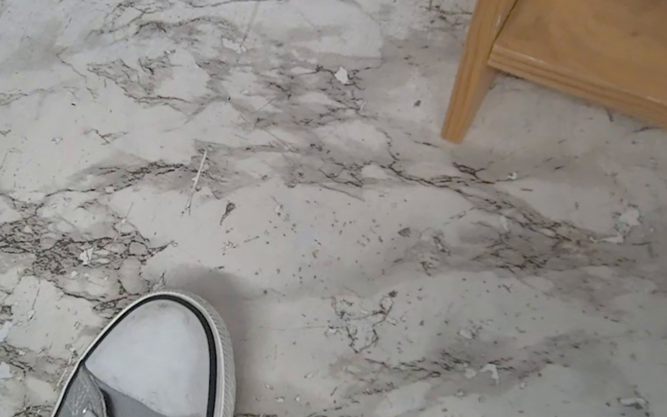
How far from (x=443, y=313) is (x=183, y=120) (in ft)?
0.662

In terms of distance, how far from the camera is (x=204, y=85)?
1.206 ft

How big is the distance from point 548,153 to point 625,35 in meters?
0.078

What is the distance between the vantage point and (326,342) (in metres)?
0.289

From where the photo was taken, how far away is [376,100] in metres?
0.361

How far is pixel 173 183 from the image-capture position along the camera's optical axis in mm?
330

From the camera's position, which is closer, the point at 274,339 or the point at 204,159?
the point at 274,339

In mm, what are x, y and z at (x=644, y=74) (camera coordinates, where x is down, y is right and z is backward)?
(-55, 132, -271)

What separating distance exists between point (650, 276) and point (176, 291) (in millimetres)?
242

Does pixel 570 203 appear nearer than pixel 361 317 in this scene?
No

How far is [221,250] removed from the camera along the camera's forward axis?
0.310 metres

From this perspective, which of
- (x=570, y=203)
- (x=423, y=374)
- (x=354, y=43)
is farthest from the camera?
(x=354, y=43)

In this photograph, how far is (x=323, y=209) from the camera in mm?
324

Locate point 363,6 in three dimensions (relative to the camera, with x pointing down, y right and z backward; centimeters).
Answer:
(-13.6, 1.7, -39.9)

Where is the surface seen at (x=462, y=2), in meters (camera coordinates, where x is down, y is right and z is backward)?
(-0.133, 0.083, -0.400)

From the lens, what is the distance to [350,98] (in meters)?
0.362

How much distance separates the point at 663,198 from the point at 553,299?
8.4 centimetres

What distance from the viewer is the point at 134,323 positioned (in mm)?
247

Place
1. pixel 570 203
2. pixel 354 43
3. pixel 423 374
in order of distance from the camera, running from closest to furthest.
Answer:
1. pixel 423 374
2. pixel 570 203
3. pixel 354 43

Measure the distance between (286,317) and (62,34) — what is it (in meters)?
0.287

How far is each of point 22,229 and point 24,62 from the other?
0.475ft

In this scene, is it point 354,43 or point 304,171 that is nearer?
point 304,171

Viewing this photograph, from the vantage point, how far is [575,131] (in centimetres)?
35.1
